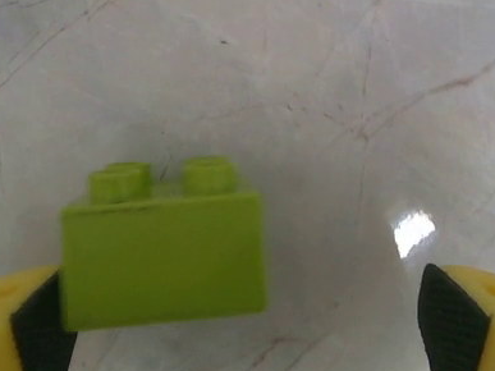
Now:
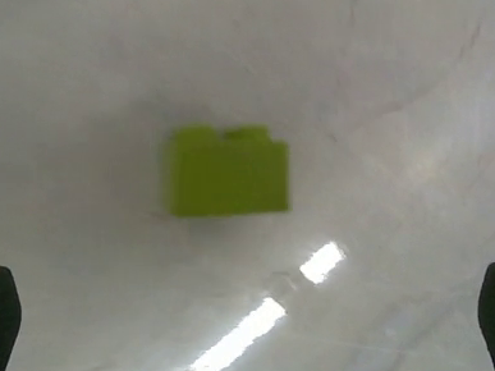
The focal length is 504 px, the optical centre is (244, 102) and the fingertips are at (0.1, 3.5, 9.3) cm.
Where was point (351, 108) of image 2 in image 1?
[390, 86]
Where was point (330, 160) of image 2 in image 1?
[358, 170]
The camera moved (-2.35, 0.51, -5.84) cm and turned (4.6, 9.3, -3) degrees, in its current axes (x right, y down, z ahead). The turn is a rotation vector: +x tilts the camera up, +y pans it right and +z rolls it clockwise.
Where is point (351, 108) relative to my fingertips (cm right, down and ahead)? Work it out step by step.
Match in image 1: (390, 86)
Lens distortion: small
Without the rotation = (390, 86) rotated by (-4.6, -9.3, 3) degrees = (304, 132)
Disparity in x = 304 - 351 = -47 px
Pixels from centre = 304 - 244 = 60 px
Depth = (focal length · move right - pixels from centre · move ahead) / disparity = (504 · (-2.35) - 60 · (-5.84)) / (-47) = (-1184.4 - (-350.4)) / (-47) = -834 / (-47) = 17.7 cm
Right of the camera = (x - centre x) · depth / focal length = (351 - 244) · 17.7 / 504 = 3.8 cm
Down from the camera = (y - centre y) · depth / focal length = (108 - 102) · 17.7 / 504 = 0.2 cm
Offset = (right, down, depth) - fingertips = (3.8, 0.2, 17.7) - (0.1, 3.5, 9.3) = (3.7, -3.3, 8.4) cm
Between the fingers? no
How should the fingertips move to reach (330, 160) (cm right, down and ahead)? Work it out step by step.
Match in image 1: (358, 170)
Lens distortion: small
Without the rotation = (358, 170) rotated by (-4.6, -9.3, 3) degrees = (271, 214)
Disparity in x = 271 - 330 = -59 px
Pixels from centre = 271 - 244 = 27 px
Depth = (focal length · move right - pixels from centre · move ahead) / disparity = (504 · (-2.35) - 27 · (-5.84)) / (-59) = (-1184.4 - (-157.68)) / (-59) = -1026.72 / (-59) = 17.4 cm
Right of the camera = (x - centre x) · depth / focal length = (330 - 244) · 17.4 / 504 = 3.0 cm
Down from the camera = (y - centre y) · depth / focal length = (160 - 102) · 17.4 / 504 = 2.0 cm
Offset = (right, down, depth) - fingertips = (3.0, 2.0, 17.4) - (0.1, 3.5, 9.3) = (2.9, -1.5, 8.1) cm
Between the fingers? no
